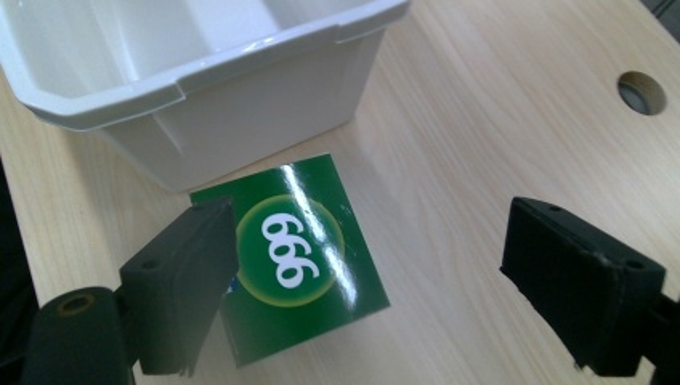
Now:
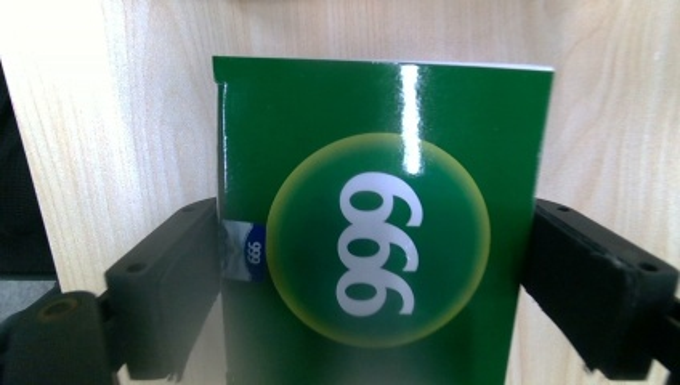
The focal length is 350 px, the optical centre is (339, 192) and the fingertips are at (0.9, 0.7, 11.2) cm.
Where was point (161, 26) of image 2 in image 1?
[142, 220]
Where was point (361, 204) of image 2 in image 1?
[272, 230]
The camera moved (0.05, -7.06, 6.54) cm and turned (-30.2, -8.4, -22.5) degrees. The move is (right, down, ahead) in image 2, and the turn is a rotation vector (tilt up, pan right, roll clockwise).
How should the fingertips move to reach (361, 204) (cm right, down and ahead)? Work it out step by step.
In image 1: (272, 230)
Lens distortion: small
With the camera's turn undone = (272, 230) rotated by (30.2, 8.4, 22.5) degrees = (348, 20)
Shift in y = 20 - 204 = -184 px
Pixels from centre = 20 - 192 = -172 px
Depth = (focal length * move down - pixels from centre * move ahead) / shift = (350 * (-7.06) - (-172) * 6.54) / (-184) = (-2471 - (-1124.88)) / (-184) = -1346.12 / (-184) = 7.3 cm
Right of the camera = (x - centre x) * depth / focal length = (361 - 339) * 7.3 / 350 = 0.5 cm
Down from the camera = (y - centre y) * depth / focal length = (204 - 192) * 7.3 / 350 = 0.3 cm
Offset = (right, down, depth) - fingertips = (0.5, 0.3, 7.3) - (0.9, 0.7, 11.2) = (-0.4, -0.4, -3.9) cm
Between the fingers? maybe
